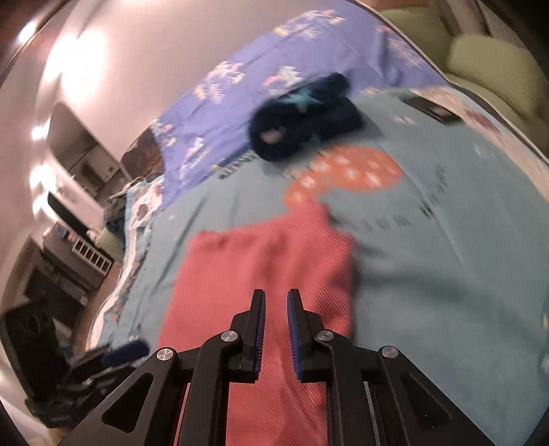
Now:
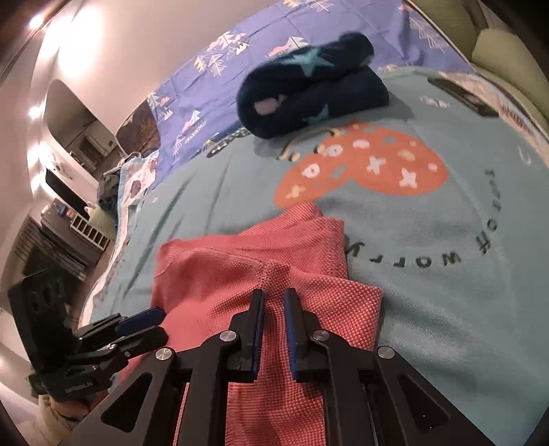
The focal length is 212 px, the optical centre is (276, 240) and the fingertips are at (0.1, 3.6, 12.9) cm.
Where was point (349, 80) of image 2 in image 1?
[333, 112]
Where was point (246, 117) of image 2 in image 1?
[255, 145]
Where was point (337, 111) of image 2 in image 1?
[324, 136]
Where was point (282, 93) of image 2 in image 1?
[281, 125]
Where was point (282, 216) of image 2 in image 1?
[290, 214]
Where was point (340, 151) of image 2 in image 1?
[327, 167]
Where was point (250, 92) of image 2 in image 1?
[258, 126]
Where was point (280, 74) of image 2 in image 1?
[279, 111]
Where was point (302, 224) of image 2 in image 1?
[307, 221]
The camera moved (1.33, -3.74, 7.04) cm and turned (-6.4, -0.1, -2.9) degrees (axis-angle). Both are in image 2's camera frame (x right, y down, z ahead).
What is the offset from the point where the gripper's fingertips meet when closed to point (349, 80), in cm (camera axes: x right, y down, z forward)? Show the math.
Match in image 1: (333, 112)
Lens distortion: too large to triangulate
Depth ≈ 19.5 cm
Right of the camera ≈ 9.1 cm
Down from the camera ≈ -19.7 cm
Offset = (right, down, depth) - fingertips = (9.1, -19.7, 19.5) - (0.1, 3.6, 12.9) = (9.0, -23.3, 6.6) cm
Between the fingers? no
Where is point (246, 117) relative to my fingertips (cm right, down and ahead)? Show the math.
Match in image 1: (255, 145)
Lens distortion: too large to triangulate
Depth ≈ 23.8 cm
Right of the camera ≈ -3.9 cm
Down from the camera ≈ -15.9 cm
Offset = (right, down, depth) - fingertips = (-3.9, -15.9, 23.8) - (0.1, 3.6, 12.9) = (-4.0, -19.5, 10.9) cm
Between the fingers? no
